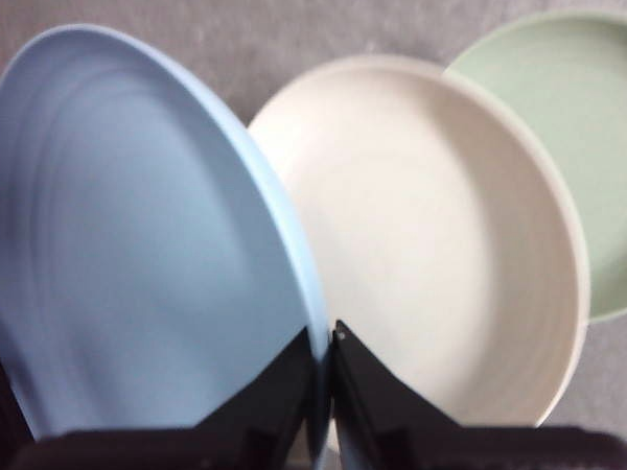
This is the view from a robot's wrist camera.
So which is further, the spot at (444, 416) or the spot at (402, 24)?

The spot at (402, 24)

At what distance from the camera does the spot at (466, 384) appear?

229 mm

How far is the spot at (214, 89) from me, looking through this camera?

377 mm

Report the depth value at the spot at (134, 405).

199 mm

